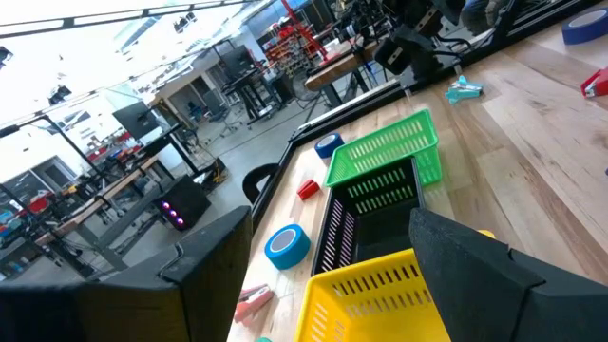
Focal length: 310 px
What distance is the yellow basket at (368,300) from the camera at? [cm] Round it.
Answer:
27 cm.
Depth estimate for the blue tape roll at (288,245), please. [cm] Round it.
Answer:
41 cm.
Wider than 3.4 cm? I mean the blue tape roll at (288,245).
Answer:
Yes.
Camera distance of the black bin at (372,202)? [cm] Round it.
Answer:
40 cm.
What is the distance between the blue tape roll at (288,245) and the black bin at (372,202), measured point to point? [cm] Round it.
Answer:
12 cm.
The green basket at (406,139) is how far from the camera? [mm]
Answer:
460 mm.
